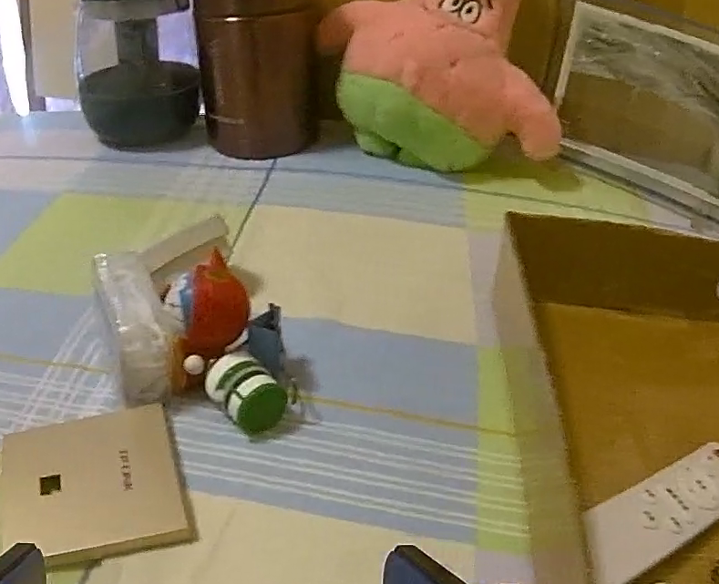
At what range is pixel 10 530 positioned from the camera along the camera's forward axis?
0.878 ft

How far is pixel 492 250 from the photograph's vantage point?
0.509 m

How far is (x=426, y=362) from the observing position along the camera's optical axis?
0.398 metres

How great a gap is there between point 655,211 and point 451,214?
0.672 feet

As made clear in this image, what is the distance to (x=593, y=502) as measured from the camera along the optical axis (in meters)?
0.314

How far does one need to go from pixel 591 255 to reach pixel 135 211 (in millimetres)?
350

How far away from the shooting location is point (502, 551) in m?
0.290

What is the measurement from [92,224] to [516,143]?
1.334 ft

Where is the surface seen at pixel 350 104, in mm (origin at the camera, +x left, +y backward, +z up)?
(3, -601, 169)

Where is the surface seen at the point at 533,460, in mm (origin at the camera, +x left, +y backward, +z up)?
(-83, -307, -75)

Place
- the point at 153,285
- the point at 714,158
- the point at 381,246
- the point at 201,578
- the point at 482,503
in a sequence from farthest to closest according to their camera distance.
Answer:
the point at 714,158 → the point at 381,246 → the point at 153,285 → the point at 482,503 → the point at 201,578

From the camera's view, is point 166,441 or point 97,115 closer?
point 166,441

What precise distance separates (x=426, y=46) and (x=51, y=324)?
0.368m

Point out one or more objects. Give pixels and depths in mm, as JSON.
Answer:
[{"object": "green-and-white bottle", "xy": [245, 392], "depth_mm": 328}, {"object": "red-hooded cat figurine", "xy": [209, 310], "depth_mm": 337}, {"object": "blue-and-white pack", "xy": [136, 328], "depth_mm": 330}, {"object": "flat tan box", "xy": [99, 492], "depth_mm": 290}, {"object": "open cardboard tray", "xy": [537, 346], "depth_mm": 309}, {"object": "white remote", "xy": [669, 501], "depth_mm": 294}]

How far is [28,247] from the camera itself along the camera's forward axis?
484 millimetres

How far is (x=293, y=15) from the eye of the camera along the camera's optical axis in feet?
1.883

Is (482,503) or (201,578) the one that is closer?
(201,578)

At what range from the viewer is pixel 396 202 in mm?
561
